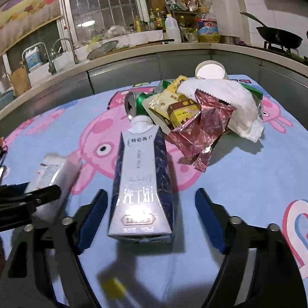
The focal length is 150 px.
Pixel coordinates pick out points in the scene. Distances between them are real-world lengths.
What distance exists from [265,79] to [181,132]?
0.658 m

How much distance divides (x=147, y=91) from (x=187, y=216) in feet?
1.100

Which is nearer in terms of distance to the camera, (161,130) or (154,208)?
(154,208)

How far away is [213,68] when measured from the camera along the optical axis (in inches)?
7.80

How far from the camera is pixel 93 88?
673 millimetres

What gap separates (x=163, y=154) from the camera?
132 mm

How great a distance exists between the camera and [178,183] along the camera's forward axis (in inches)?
6.19

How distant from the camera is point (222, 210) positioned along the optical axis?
8.3cm

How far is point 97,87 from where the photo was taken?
2.232 feet

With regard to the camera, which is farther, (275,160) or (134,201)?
(275,160)

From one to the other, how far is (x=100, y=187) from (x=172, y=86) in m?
0.187

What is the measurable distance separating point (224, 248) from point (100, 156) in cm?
19.8

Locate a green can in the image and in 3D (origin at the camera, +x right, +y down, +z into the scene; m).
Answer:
(135, 104), at (-0.028, -0.076, 0.215)

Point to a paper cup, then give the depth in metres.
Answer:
[211,70], 0.199 metres

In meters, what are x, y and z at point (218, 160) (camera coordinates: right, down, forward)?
(0.080, 0.009, 0.168)

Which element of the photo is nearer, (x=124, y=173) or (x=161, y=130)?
(x=124, y=173)

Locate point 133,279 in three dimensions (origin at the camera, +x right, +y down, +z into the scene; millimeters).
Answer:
(-18, 113, 93)

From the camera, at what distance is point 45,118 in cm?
42.1

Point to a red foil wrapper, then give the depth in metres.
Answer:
(202,125), 0.154 metres

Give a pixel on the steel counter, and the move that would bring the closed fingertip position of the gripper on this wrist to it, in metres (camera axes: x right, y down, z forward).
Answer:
(126, 68), offset (-0.143, -0.488, 0.540)

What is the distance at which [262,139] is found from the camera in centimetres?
17.6

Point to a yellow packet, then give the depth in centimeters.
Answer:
(164,99), 20.7 centimeters
